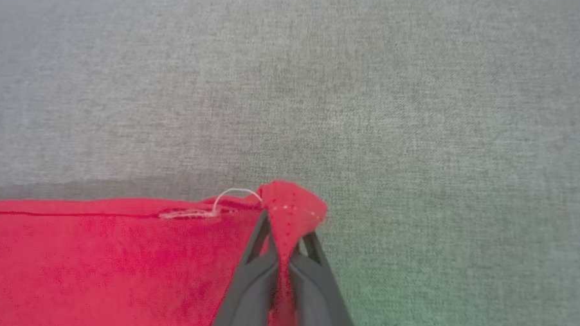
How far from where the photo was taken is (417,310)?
0.13 meters

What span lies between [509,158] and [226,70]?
0.14 metres

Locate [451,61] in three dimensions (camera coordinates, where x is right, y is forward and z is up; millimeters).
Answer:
(81, 157, 51)

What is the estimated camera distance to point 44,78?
0.550 feet

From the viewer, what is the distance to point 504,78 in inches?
6.05

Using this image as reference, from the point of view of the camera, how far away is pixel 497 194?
141 mm

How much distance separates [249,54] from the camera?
6.42 inches

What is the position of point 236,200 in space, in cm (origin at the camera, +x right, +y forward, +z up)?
(-2.2, 13.4, -1.6)

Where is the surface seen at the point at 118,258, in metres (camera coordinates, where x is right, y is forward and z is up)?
(-0.072, 0.130, -0.040)

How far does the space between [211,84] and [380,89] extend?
8.5 centimetres

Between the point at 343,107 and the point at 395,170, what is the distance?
38mm

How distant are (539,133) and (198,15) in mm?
182

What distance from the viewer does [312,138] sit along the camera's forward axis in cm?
15.0

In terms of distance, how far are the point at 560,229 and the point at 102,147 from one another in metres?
0.21

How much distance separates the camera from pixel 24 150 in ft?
0.52

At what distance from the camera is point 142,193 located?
0.15 m

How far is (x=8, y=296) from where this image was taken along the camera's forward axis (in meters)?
0.13

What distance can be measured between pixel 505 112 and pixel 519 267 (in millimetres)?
70
